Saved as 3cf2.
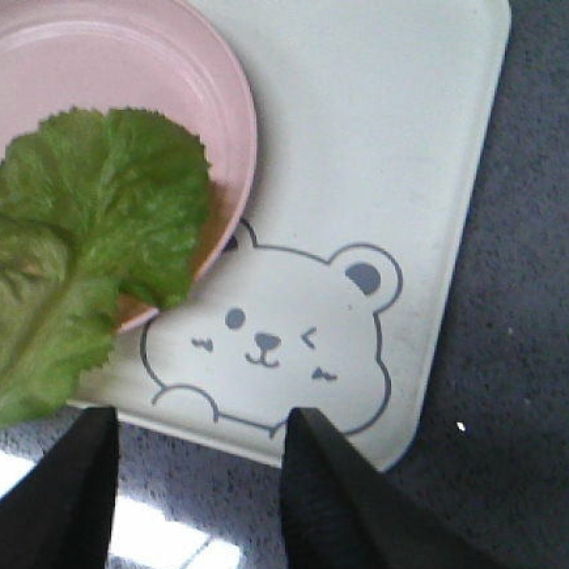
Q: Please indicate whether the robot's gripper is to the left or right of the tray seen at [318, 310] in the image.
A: Left.
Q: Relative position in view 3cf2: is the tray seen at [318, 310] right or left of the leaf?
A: Right.
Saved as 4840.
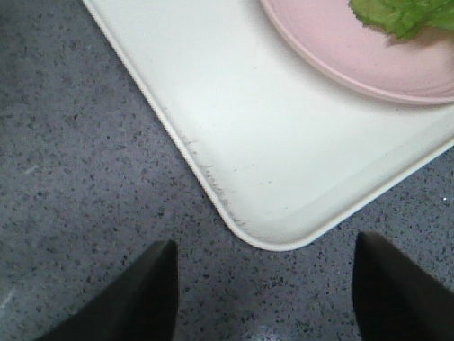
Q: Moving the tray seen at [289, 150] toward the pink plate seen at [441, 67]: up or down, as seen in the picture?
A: Up.
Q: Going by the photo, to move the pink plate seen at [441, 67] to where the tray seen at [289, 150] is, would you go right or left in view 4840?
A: Left.
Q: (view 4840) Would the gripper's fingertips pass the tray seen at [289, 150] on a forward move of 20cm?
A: Yes.
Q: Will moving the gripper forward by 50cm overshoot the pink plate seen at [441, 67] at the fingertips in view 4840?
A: Yes.
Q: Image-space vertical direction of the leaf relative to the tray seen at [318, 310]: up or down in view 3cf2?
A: Up.
